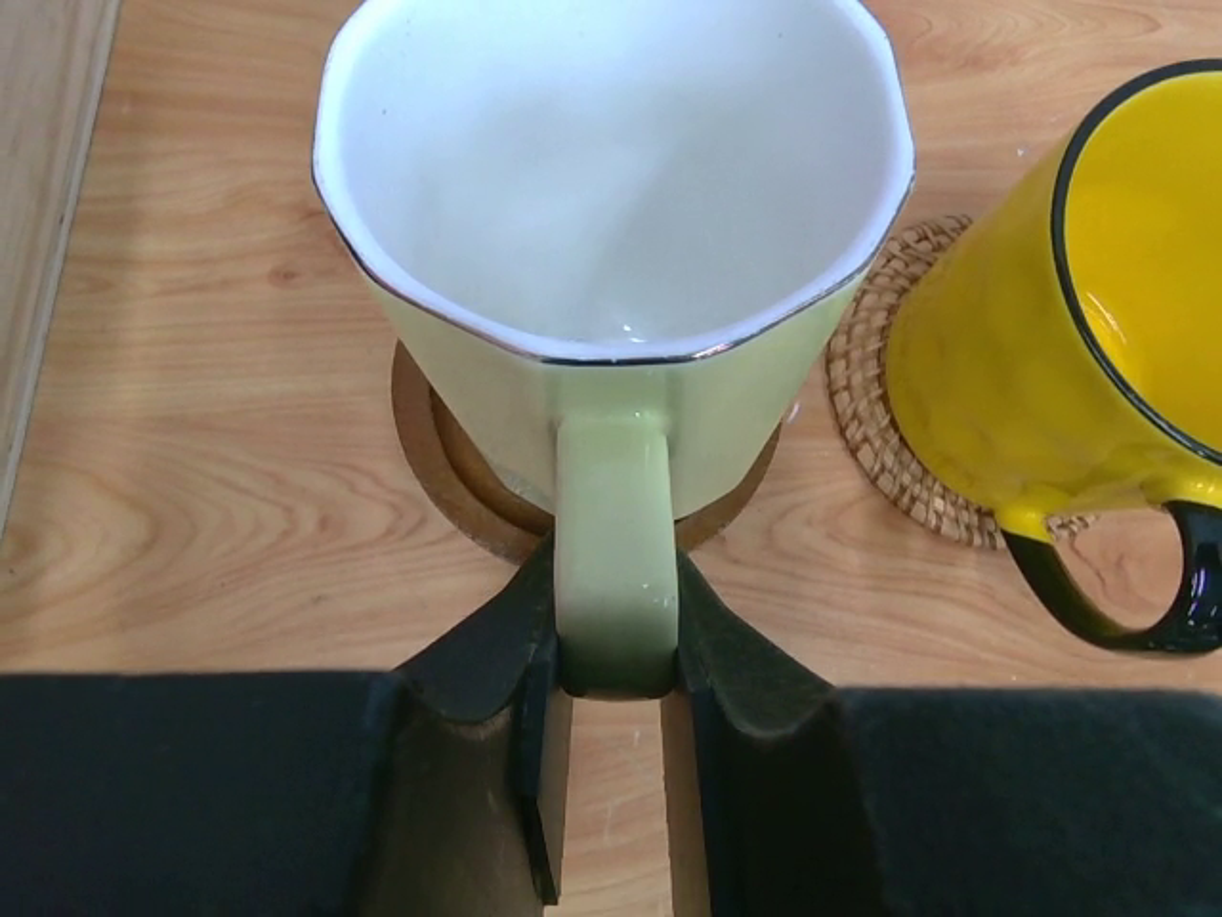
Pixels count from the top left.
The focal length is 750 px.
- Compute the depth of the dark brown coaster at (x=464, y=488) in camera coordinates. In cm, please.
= 20.7
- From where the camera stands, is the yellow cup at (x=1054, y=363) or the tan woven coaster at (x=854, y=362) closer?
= yellow cup
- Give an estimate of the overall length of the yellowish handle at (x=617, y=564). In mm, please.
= 41
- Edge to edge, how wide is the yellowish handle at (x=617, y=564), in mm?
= 17
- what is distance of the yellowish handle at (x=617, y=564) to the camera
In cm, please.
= 10.3
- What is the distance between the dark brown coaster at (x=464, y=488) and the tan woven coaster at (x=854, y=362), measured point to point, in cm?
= 12.1
